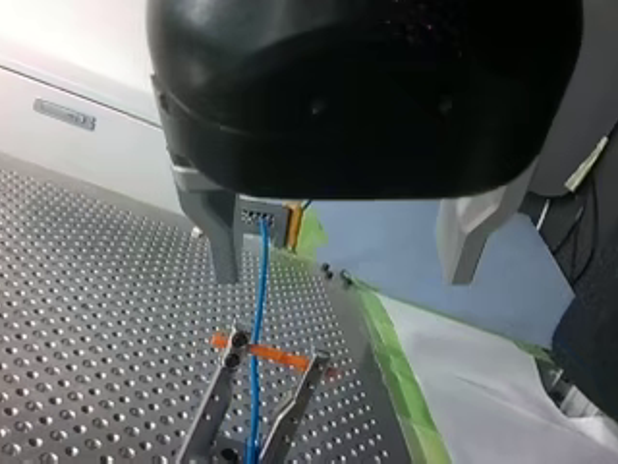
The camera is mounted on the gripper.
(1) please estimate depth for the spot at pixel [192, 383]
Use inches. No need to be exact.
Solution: around 17 in
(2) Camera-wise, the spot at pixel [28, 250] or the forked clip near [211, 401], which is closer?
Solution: the forked clip near [211, 401]
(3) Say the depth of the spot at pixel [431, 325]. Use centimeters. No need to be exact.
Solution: around 81 cm
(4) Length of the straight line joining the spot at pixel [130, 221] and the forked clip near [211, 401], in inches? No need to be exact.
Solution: around 22 in
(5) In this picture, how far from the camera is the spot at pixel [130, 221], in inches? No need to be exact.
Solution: around 28 in
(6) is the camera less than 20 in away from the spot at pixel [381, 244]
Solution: no
